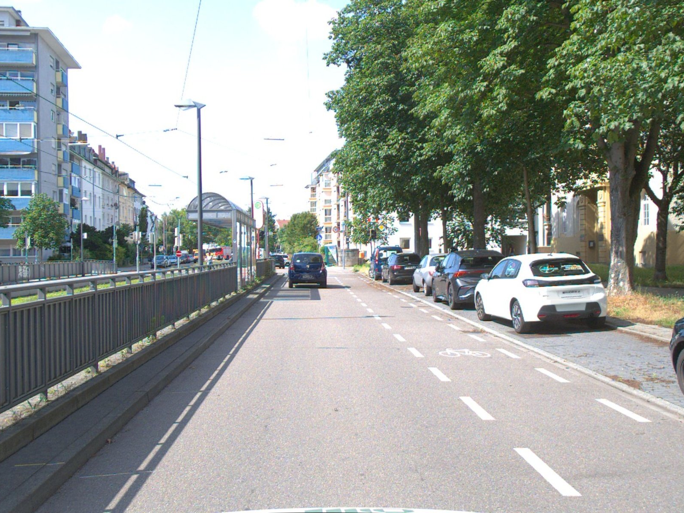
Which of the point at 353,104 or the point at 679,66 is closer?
the point at 679,66

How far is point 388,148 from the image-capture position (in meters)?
29.5

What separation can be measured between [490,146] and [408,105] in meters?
6.00

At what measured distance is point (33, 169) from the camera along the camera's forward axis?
6644cm

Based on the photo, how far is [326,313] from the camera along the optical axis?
1782 centimetres

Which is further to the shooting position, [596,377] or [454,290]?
[454,290]

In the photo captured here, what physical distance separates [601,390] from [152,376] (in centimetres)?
516

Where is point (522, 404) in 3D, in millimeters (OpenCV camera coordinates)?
(1862, 1454, 7177)

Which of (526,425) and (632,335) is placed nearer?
(526,425)

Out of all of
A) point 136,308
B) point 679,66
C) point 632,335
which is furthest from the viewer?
point 632,335

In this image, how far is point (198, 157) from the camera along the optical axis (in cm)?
1544

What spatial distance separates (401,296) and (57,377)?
19.4 metres

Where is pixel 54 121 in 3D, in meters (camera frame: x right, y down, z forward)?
(-30.90, -13.89, 73.38)

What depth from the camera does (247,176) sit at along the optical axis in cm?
3096

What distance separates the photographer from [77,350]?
6531mm

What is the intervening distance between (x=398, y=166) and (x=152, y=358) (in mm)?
21299

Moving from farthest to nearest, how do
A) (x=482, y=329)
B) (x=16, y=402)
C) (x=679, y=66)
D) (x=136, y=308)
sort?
(x=482, y=329), (x=679, y=66), (x=136, y=308), (x=16, y=402)

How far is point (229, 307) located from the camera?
58.6 ft

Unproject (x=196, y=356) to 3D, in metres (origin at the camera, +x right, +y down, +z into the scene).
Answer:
(-2.09, 1.37, 9.88)

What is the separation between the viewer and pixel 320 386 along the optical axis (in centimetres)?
796

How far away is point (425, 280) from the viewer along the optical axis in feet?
82.1

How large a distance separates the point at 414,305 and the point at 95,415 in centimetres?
1547

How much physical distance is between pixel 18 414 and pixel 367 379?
4292 mm
